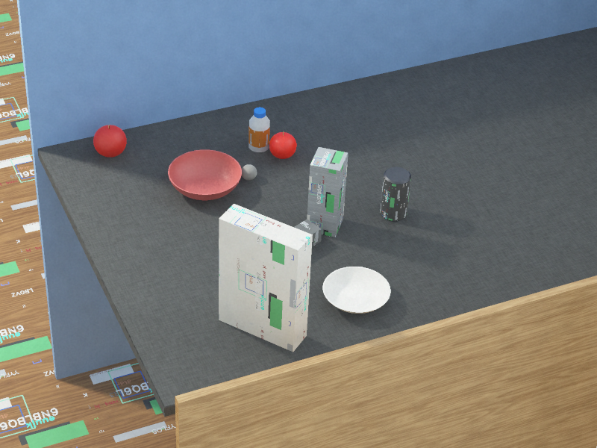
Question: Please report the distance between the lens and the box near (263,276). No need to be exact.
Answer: Roughly 3.0 m

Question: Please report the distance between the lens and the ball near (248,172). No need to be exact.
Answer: Roughly 3.5 m

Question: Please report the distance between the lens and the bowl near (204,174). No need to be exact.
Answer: Roughly 3.6 m

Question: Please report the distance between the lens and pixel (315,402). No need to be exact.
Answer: Roughly 3.0 m

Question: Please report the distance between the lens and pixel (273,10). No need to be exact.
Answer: Roughly 3.7 m

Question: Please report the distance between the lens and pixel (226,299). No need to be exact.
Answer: Roughly 3.1 m

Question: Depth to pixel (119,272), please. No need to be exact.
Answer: Roughly 3.3 m

